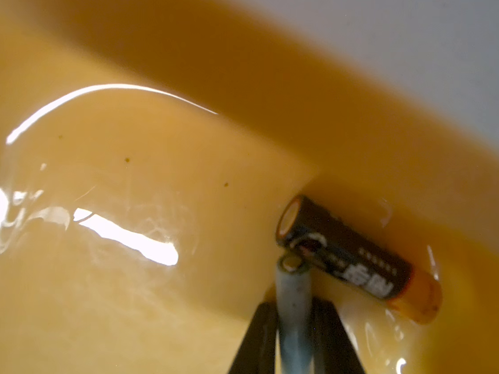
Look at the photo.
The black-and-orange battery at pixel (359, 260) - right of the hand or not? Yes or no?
Yes

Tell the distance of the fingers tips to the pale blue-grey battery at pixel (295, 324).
The pale blue-grey battery at pixel (295, 324) is 1.1 cm away.

